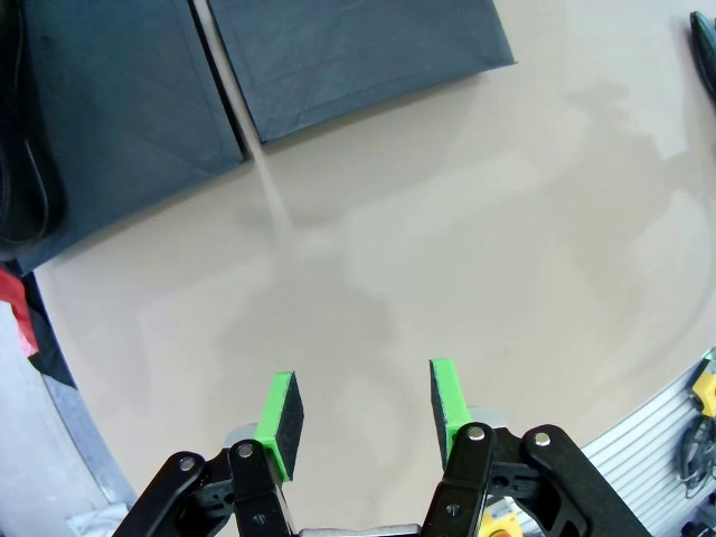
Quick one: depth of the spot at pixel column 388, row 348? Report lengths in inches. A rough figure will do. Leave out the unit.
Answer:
14
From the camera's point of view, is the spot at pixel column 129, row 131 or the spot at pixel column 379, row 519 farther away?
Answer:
spot at pixel column 379, row 519
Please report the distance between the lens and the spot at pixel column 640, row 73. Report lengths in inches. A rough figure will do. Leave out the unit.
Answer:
14
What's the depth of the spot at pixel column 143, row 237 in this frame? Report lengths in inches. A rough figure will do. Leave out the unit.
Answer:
13
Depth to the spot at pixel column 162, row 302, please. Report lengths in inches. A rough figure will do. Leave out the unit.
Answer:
13
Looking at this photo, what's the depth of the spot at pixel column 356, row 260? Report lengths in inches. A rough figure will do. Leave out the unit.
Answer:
14
